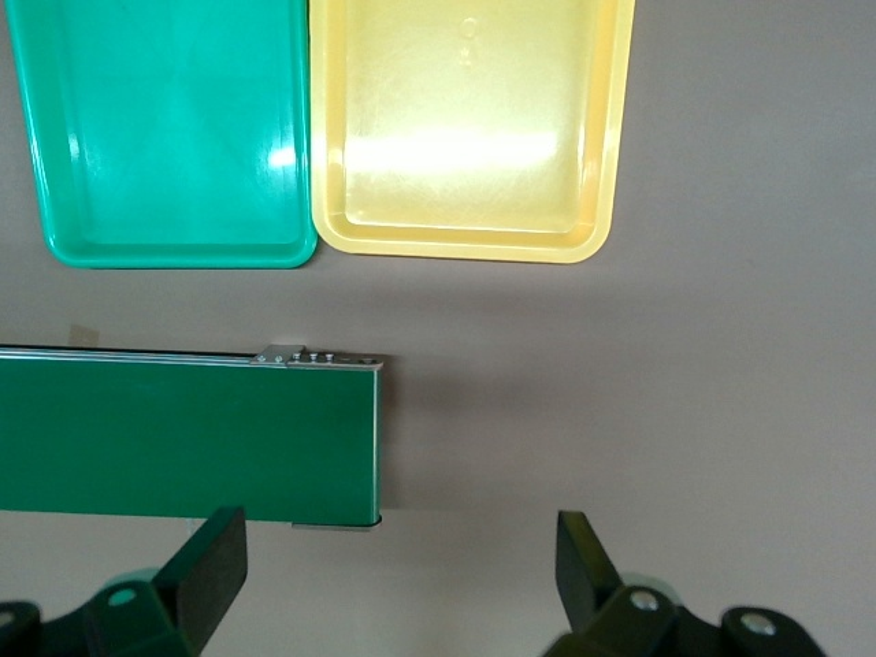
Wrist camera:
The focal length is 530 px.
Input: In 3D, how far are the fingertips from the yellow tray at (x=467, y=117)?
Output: 0.401 metres.
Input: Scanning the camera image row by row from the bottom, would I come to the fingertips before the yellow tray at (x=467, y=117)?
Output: Yes.
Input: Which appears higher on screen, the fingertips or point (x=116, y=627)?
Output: The fingertips.
